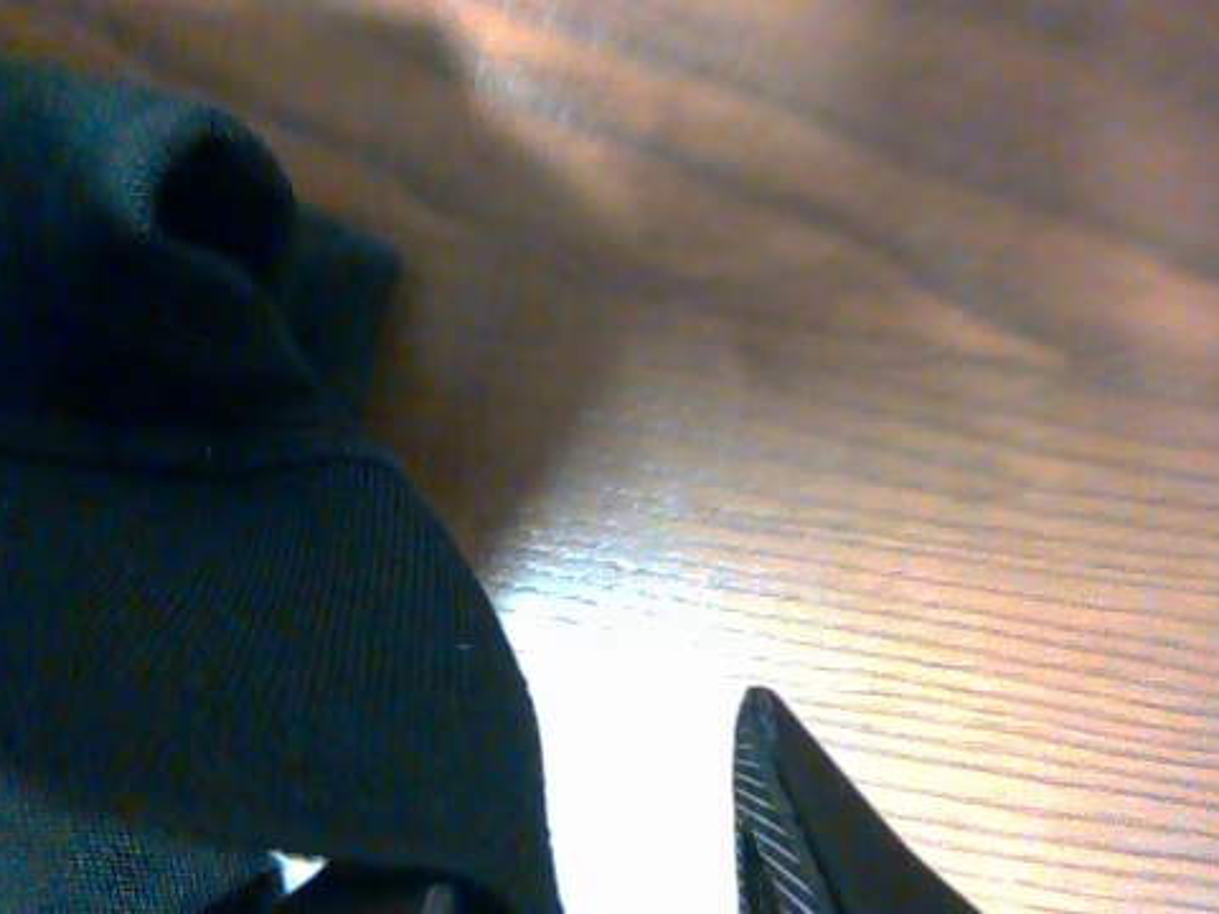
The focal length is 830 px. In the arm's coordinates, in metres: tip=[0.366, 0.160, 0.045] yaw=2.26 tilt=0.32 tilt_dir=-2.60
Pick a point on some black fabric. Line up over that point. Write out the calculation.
Black fabric: pixel (54, 242)
Going straight down, the gripper lands at: (616, 612)
Error right in the picture ~ -0.075 m
Error up in the picture ~ 0.061 m
Picture right, in the arm's axes = (cos(yaw), sin(yaw)) = (cos(2.26), sin(2.26)) = (-0.636, 0.772)
Picture up, in the arm's axes = (-sin(yaw), cos(yaw)) = (-0.772, -0.636)
Move = error right * picture right + error up * picture up = -0.075 * (-0.636, 0.772) + 0.061 * (-0.772, -0.636) = (0.001, -0.097) m
Goal = tip + move = (0.366, 0.160) + (0.001, -0.097) = (0.367, 0.063) m
Length of the move = sqrt(0.001**2 + (-0.097)**2) = 0.097 m
Lined up to begin with (within 0.02 m)? 0.097 >= 0.02, so no
